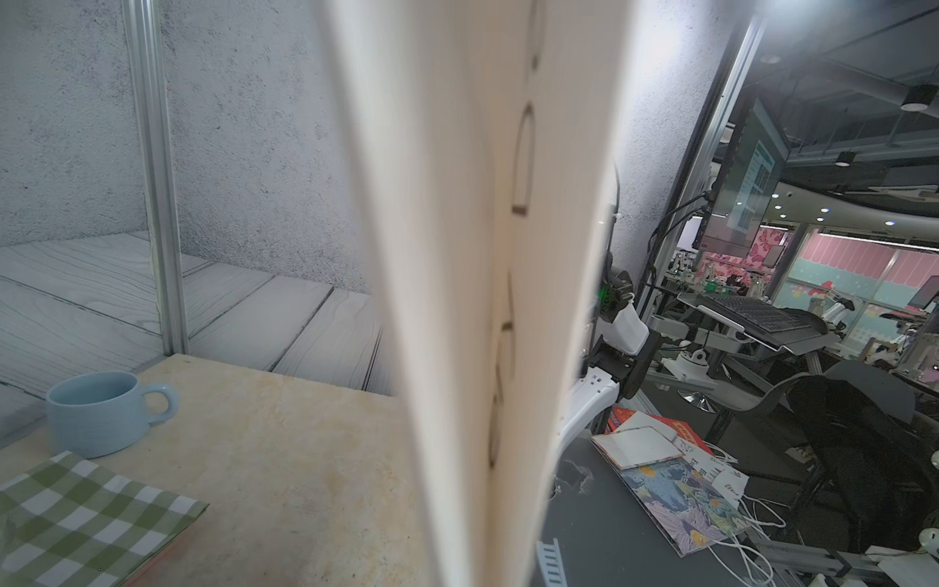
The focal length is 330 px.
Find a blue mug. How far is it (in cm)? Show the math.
Location: (102, 411)
Endpoints: (106, 371), (120, 450)
Span in pixels = √((120 − 106)² + (450 − 371)²) = 80 px
True span ≈ 11.4 cm
Distance = focal length × true span / span in pixels = 330 × 11.4 / 80 = 47.0 cm
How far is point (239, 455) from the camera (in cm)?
52.6
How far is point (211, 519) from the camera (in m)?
0.435
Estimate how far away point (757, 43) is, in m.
0.559
